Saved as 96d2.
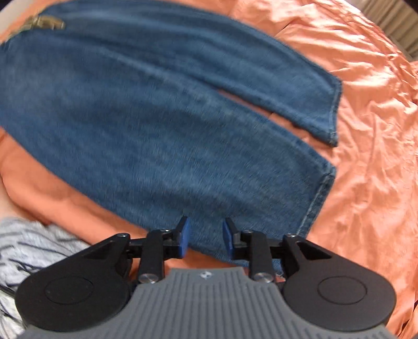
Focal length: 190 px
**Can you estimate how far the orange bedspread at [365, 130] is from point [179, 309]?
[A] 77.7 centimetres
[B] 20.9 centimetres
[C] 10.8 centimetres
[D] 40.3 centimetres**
D

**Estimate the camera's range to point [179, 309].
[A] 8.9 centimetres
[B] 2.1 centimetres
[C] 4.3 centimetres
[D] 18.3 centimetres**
C

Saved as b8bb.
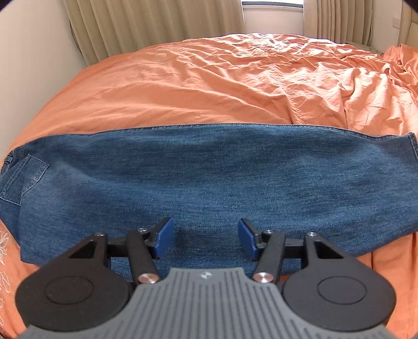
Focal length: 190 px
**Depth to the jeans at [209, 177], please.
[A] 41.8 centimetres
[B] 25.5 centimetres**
B

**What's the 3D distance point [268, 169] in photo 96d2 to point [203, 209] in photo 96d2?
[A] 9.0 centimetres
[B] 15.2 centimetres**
A

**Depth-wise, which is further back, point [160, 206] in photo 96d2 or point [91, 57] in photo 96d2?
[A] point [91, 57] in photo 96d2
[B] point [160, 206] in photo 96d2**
A

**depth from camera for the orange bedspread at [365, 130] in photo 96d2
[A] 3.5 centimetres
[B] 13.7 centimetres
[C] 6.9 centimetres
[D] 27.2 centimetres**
D

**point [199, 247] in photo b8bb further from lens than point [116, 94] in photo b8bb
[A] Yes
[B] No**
B

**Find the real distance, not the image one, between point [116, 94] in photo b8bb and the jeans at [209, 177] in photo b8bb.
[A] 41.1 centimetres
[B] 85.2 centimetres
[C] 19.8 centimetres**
A

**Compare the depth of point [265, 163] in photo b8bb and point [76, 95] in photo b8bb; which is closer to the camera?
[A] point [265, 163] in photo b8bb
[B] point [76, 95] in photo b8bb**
A

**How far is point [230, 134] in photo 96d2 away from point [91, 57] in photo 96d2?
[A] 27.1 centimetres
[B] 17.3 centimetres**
A

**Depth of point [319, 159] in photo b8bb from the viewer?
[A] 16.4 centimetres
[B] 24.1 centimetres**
B

